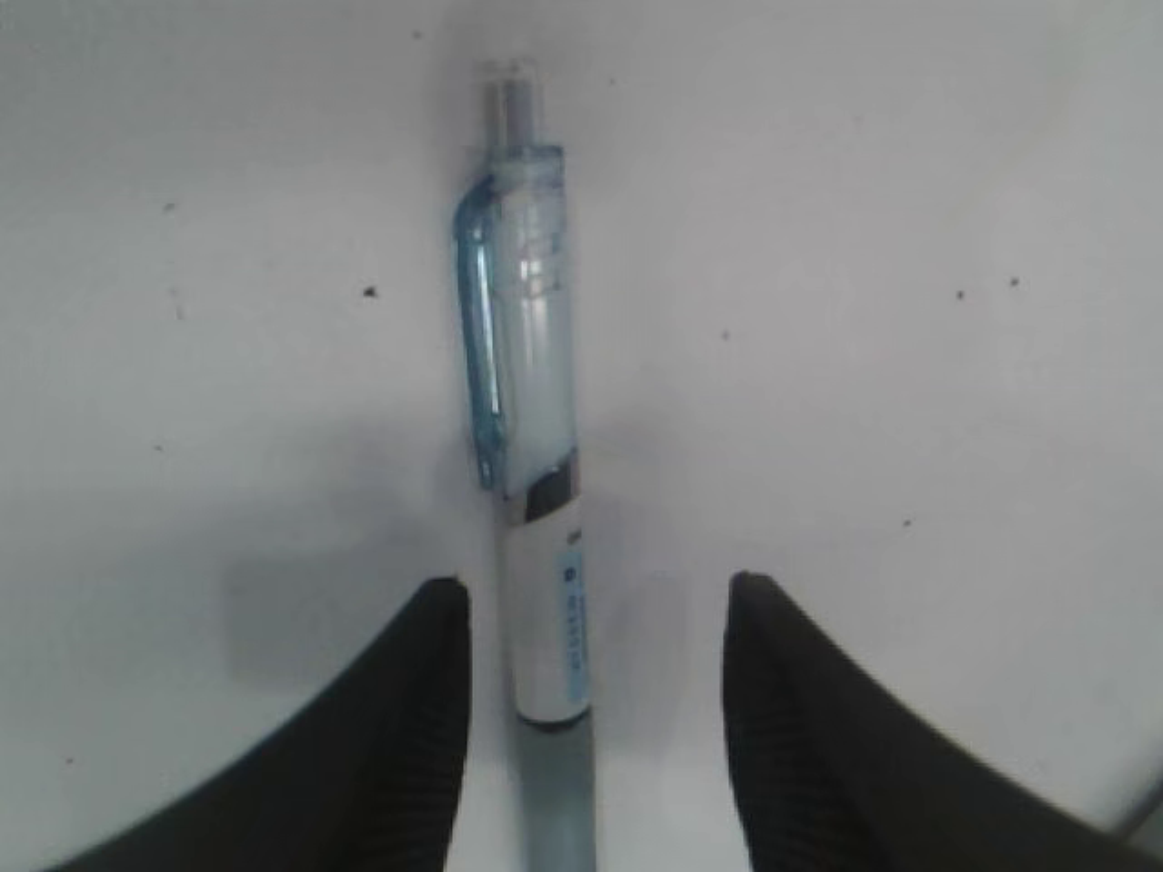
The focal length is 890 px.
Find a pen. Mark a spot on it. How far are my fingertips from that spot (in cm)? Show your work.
Where the fingertips would meet: at (599, 640), depth ≈ 12.0 cm
Pen: at (511, 218), depth ≈ 11.9 cm
Forward = object depth − fingertip depth = 11.9 − 12.0 = -0.1 cm
Right of the fingertips ≈ -1.2 cm
Down from the fingertips ≈ -5.7 cm
Straight-line distance = √(forward² + right² + down²) = √((-0.1)² + (-1.2)² + (-5.7)²) = 5.8 cm
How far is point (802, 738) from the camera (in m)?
0.085
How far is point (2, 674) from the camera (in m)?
0.133
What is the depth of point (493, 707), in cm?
14.3
